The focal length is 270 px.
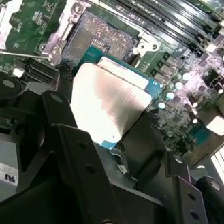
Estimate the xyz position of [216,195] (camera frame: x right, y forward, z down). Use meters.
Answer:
(0.041, 0.109, 0.033)

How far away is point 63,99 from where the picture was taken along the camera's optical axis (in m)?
0.111

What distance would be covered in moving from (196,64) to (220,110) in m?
0.056

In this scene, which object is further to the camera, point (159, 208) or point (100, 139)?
point (100, 139)

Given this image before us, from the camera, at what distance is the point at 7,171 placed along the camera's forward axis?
0.689 feet

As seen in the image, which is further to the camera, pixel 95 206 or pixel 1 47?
pixel 1 47

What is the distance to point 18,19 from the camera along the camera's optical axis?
0.250 metres

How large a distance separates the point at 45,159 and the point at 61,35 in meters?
0.190

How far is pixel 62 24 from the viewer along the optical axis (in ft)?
0.816

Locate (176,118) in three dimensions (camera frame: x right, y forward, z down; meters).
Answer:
(0.073, 0.321, 0.008)

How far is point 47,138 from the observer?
90 millimetres

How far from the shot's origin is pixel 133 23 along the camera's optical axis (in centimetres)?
25.7

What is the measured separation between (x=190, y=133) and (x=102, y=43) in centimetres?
15.6

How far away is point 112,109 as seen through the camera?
0.492 feet

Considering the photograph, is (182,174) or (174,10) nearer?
(182,174)

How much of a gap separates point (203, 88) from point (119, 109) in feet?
0.588

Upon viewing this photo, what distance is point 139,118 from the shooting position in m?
0.156

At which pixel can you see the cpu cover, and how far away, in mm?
(29, 20), 251 mm
